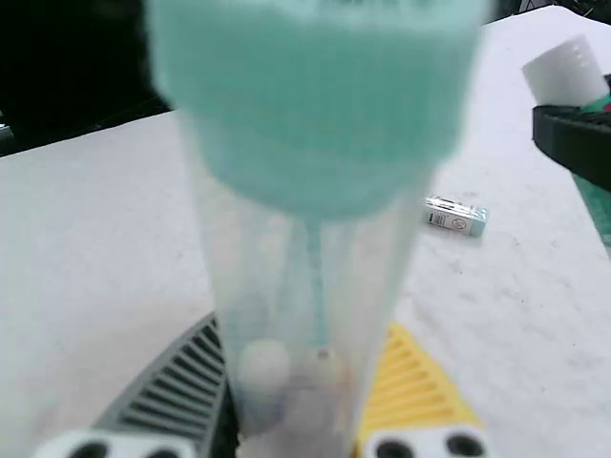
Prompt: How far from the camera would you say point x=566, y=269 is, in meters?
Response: roughly 0.275 meters

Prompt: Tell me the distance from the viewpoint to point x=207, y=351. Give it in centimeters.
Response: roughly 12.6 centimeters

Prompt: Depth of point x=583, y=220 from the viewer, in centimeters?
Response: roughly 30.5 centimeters

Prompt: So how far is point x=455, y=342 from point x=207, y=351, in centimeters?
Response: roughly 16.9 centimeters

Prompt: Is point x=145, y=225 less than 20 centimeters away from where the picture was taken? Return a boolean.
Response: false

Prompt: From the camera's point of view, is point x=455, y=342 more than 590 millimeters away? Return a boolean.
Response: false

